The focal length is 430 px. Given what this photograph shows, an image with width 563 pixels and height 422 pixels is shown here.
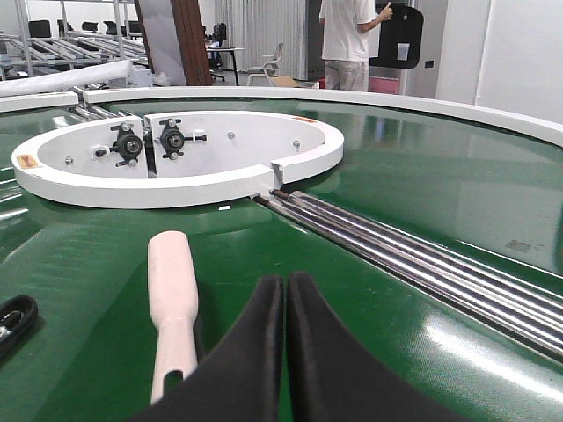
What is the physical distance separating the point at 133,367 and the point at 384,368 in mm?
319

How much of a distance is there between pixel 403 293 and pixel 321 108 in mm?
1103

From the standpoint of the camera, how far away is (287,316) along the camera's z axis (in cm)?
10.8

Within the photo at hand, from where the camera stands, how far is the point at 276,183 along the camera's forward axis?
0.712 metres

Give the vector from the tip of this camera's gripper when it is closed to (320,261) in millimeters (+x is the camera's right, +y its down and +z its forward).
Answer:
(43, 46, 380)

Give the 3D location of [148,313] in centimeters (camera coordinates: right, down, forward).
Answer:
(-12.6, 11.0, 40.9)

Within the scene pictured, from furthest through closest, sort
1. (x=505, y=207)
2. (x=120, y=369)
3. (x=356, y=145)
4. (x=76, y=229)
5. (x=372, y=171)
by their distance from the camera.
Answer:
(x=356, y=145) > (x=372, y=171) > (x=505, y=207) > (x=76, y=229) > (x=120, y=369)

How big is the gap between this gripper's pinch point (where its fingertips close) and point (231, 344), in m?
0.037

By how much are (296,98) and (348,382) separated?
1644 millimetres

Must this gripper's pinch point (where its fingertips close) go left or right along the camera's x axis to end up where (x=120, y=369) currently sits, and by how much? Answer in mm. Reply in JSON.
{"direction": "left", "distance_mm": 128}

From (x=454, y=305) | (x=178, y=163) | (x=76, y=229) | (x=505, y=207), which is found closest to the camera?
(x=454, y=305)

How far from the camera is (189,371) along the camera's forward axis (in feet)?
0.755

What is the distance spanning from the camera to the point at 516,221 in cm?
61.5

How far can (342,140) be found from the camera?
88.8 cm

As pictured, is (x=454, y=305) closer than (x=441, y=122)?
Yes

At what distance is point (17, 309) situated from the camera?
15.22 inches

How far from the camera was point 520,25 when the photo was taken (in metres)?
3.088

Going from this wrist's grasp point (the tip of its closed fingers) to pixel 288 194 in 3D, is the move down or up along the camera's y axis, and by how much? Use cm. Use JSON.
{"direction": "up", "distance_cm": 3.2}

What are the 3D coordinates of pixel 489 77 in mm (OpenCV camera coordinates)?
(1567, -899, 3339)

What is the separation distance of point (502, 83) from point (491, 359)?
3.411 metres

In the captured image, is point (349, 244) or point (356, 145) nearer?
point (349, 244)

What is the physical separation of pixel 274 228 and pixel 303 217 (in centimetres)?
5.6

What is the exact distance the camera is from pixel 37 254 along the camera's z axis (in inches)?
20.21

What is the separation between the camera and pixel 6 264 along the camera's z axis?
492mm

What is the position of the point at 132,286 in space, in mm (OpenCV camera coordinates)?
(-156, 94, 452)

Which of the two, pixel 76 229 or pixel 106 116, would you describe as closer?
pixel 76 229

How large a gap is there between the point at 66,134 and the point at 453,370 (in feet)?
2.847
